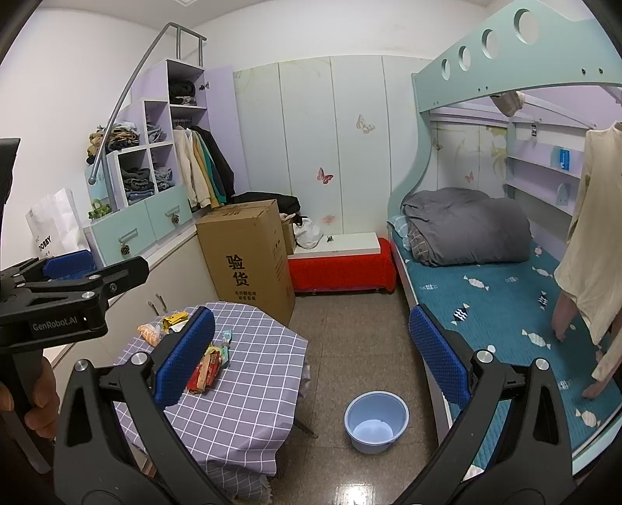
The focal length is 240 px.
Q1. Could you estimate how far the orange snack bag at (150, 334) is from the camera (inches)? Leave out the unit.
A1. 22.1

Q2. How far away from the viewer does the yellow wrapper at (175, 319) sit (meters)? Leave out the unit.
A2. 0.598

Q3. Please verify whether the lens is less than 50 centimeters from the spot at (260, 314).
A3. No

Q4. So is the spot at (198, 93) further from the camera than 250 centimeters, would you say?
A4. No

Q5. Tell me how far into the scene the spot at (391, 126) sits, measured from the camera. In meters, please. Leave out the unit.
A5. 1.594

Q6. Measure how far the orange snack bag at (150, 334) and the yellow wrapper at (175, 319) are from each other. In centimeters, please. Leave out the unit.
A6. 10.6

